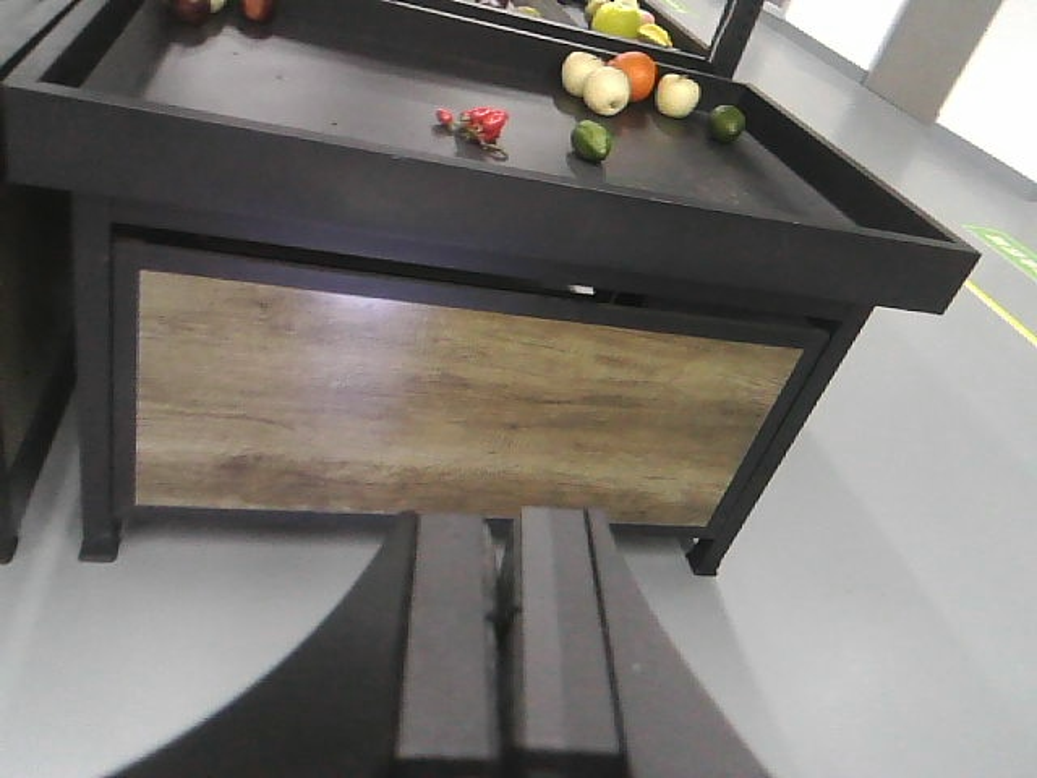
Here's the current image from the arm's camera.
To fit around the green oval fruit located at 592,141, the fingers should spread 0.060 m.
